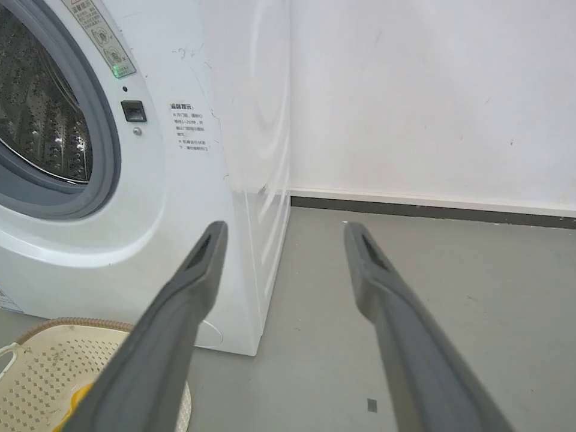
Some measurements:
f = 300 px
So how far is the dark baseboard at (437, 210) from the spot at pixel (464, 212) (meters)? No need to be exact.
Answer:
The real-world distance between the dark baseboard at (437, 210) and the spot at pixel (464, 212) is approximately 0.08 meters.
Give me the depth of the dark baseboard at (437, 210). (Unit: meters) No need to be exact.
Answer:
Relative to the camera, the dark baseboard at (437, 210) sits at a depth of 0.87 meters.
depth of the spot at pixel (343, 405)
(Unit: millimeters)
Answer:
From the viewpoint of this photo, the spot at pixel (343, 405) is 519 millimeters away.
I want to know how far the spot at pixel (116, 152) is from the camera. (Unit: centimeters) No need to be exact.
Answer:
The range from the camera to the spot at pixel (116, 152) is 34 centimeters.
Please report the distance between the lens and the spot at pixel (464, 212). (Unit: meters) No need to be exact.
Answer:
The spot at pixel (464, 212) sits 0.86 meters from the camera.
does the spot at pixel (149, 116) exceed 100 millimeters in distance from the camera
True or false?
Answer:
true
